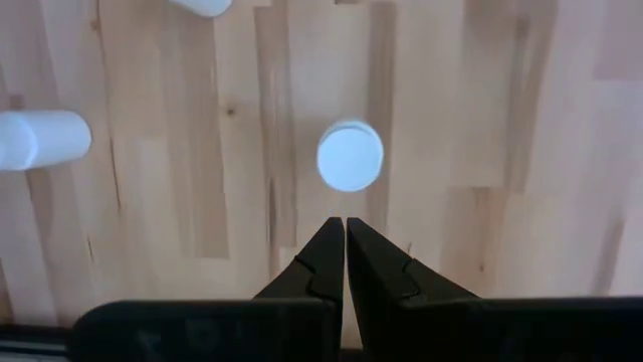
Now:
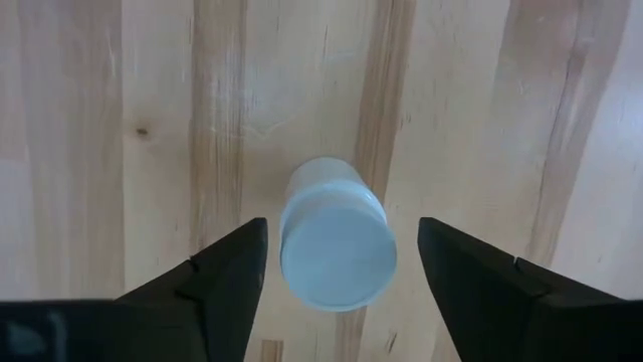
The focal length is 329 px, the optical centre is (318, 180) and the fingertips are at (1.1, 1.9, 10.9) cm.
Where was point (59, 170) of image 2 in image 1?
[183, 142]
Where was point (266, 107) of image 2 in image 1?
[306, 91]
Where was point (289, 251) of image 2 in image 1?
[321, 159]
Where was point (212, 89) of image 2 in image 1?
[271, 83]
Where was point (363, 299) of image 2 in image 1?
[366, 183]
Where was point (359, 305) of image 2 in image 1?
[363, 186]
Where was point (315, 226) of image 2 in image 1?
[335, 143]
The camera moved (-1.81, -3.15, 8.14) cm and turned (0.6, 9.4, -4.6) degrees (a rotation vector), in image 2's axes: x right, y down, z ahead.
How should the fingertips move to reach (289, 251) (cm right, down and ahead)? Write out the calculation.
Match in image 1: (321, 159)
Lens distortion: small
Without the rotation = (321, 159) rotated by (-0.6, -9.4, 4.6) degrees = (268, 160)
Parallax in y = 160 - 251 = -91 px
Pixels from centre = 160 - 180 = -20 px
Depth = (focal length · move down - pixels from centre · move ahead) / parallax = (329 · (-3.15) - (-20) · 8.14) / (-91) = (-1036.35 - (-162.8)) / (-91) = -873.55 / (-91) = 9.6 cm
Right of the camera = (x - centre x) · depth / focal length = (289 - 318) · 9.6 / 329 = -0.8 cm
Down from the camera = (y - centre y) · depth / focal length = (251 - 180) · 9.6 / 329 = 2.1 cm
Offset = (right, down, depth) - fingertips = (-0.8, 2.1, 9.6) - (1.1, 1.9, 10.9) = (-1.9, 0.2, -1.3) cm
Between the fingers? yes
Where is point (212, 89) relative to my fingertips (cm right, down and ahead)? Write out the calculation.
Match in image 1: (271, 83)
Lens distortion: small, but the parallax is too slight for a reliable depth
Estimated depth ≈ 15.4 cm
Right of the camera = (x - centre x) · depth / focal length = (212 - 318) · 15.4 / 329 = -5.0 cm
Down from the camera = (y - centre y) · depth / focal length = (89 - 180) · 15.4 / 329 = -4.3 cm
Offset = (right, down, depth) - fingertips = (-5.0, -4.3, 15.4) - (1.1, 1.9, 10.9) = (-6.1, -6.2, 4.5) cm
Between the fingers? no
